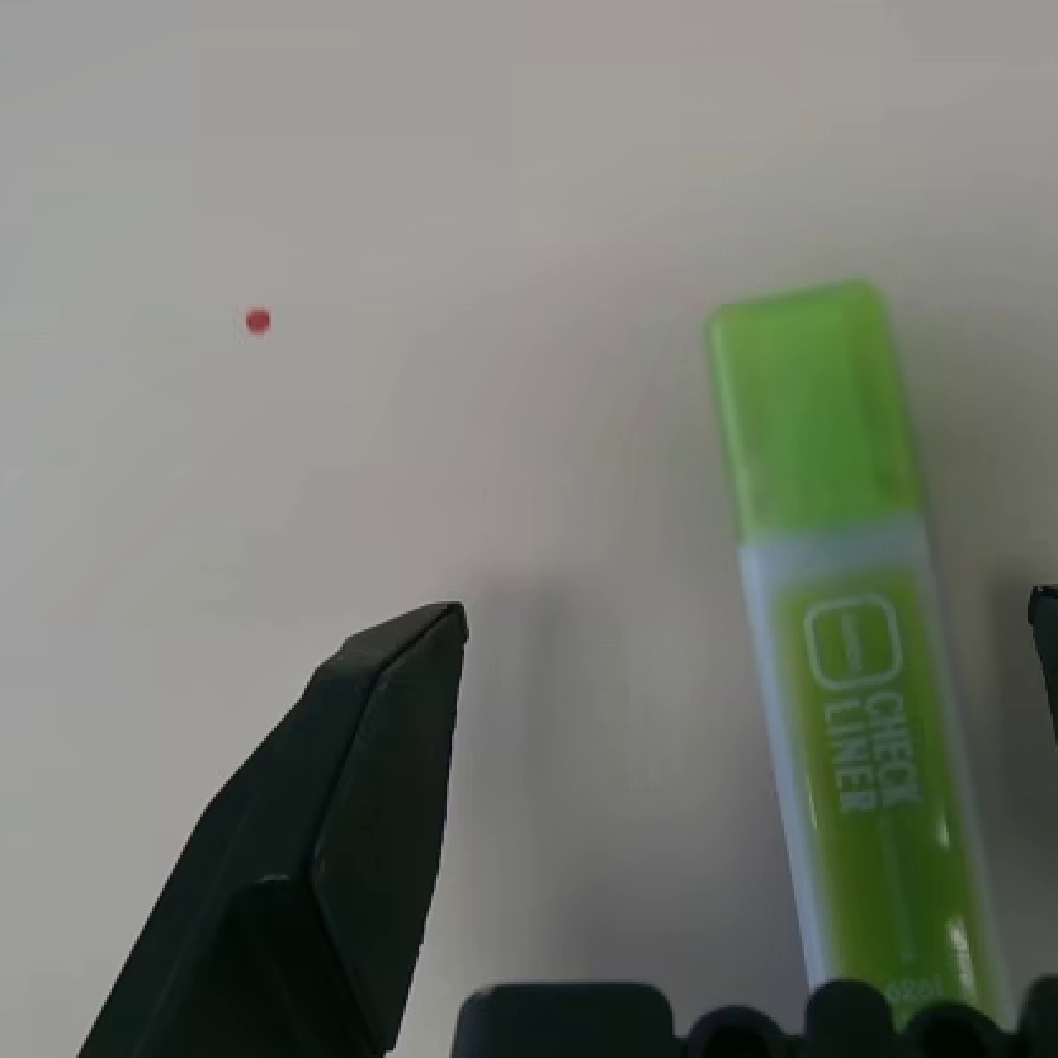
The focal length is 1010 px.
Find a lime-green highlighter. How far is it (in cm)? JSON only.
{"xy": [868, 764], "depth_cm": 12.3}
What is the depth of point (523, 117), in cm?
15.8
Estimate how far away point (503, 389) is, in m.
0.15
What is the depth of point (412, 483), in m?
0.15
